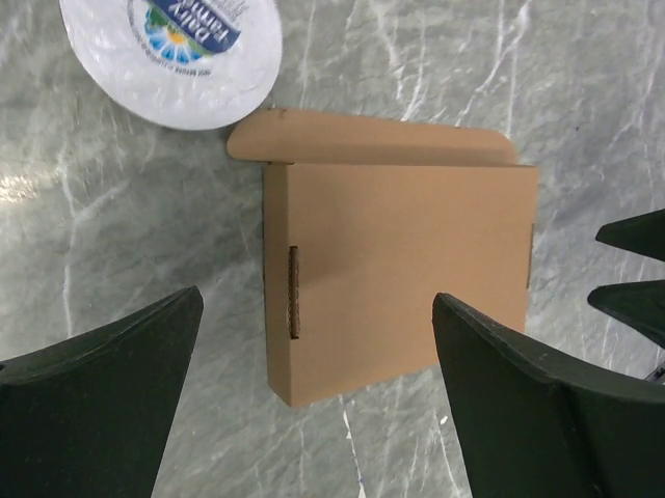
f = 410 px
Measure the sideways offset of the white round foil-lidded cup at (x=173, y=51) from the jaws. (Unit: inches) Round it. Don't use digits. left two inches
